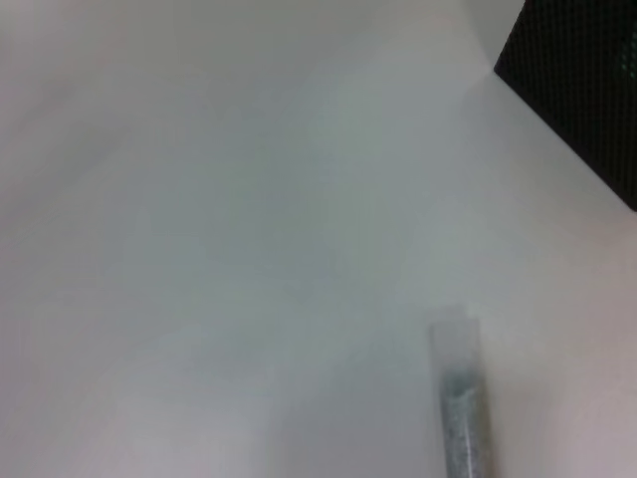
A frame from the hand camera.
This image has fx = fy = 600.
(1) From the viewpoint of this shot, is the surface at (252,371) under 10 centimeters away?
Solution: no
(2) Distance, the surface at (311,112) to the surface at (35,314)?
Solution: about 11.7 centimeters
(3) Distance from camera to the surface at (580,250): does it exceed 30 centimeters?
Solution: no
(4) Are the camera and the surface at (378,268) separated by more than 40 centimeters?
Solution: no
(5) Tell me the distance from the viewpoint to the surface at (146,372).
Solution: about 19.7 centimeters
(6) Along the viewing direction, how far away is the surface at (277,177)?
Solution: about 21.3 centimeters
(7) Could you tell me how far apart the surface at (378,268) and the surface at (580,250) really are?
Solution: about 6.8 centimeters
